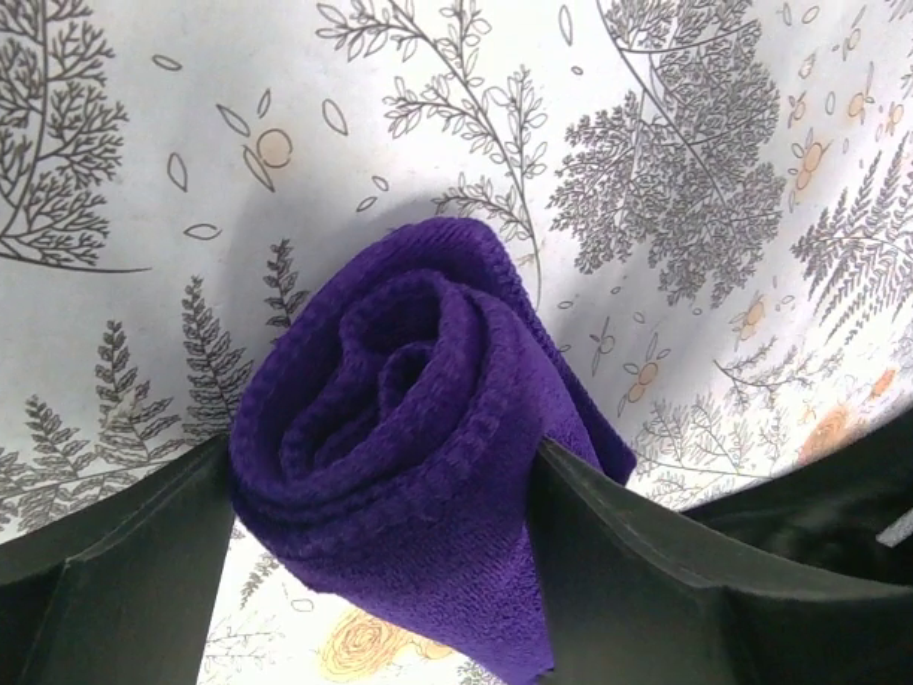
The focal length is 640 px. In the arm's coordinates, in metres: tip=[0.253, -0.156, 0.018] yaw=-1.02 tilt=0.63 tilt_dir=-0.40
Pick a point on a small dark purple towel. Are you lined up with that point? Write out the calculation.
Small dark purple towel: at (396, 396)
Where the gripper would land, going straight down: (378, 448)
Gap right in the picture ~ -0.001 m
Gap up in the picture ~ 0.021 m
Picture right, in the arm's axes = (cos(yaw), sin(yaw)) = (cos(-1.02), sin(-1.02)) = (0.523, -0.852)
Picture up, in the arm's axes = (-sin(yaw), cos(yaw)) = (0.852, 0.523)
Move = gap right * picture right + gap up * picture up = -0.001 * (0.523, -0.852) + 0.021 * (0.852, 0.523) = (0.017, 0.012) m
Target = tip + move = (0.253, -0.156) + (0.017, 0.012) = (0.270, -0.144) m
Distance to move = sqrt(0.017**2 + 0.012**2) = 0.021 m
Lined up (within 0.02 m)? 0.021 >= 0.02, so no
